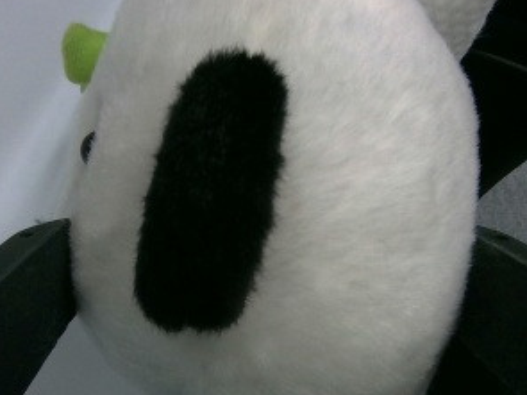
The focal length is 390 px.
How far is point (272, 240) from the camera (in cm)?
6.5
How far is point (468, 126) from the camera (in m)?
0.073
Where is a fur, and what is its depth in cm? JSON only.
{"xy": [340, 217], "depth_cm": 6.4}
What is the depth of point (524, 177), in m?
1.314
